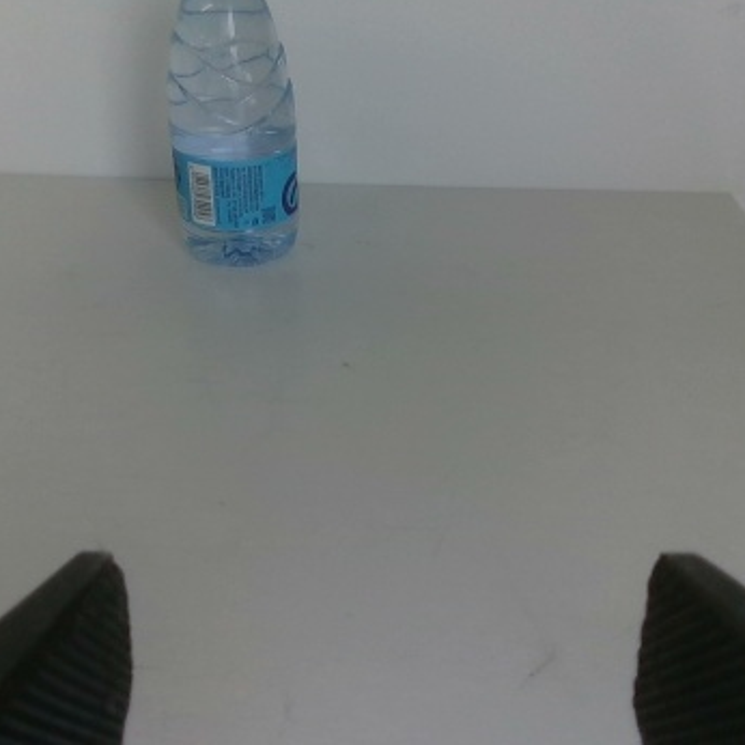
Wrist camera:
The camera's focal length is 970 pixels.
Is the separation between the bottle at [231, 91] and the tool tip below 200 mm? No.
